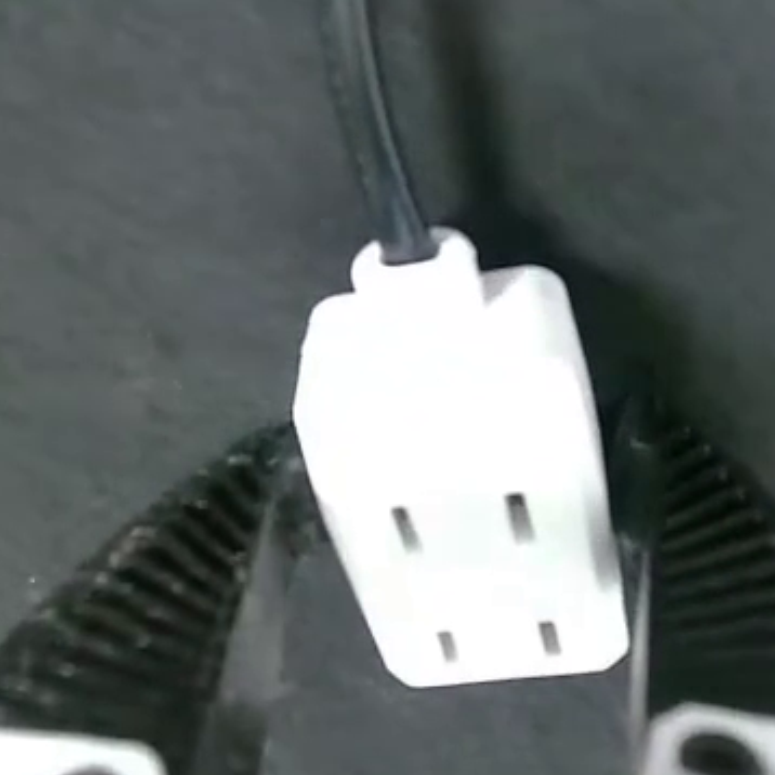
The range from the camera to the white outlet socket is 4 inches.
